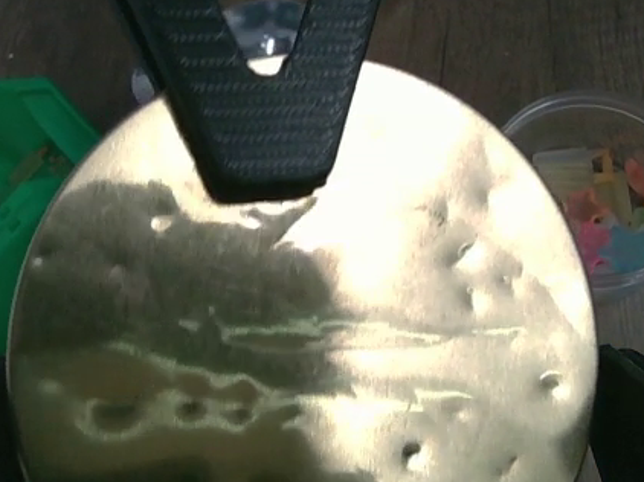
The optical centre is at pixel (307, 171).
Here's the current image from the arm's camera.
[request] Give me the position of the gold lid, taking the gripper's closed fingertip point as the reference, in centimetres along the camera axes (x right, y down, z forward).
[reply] (0.7, -0.9, -1.2)
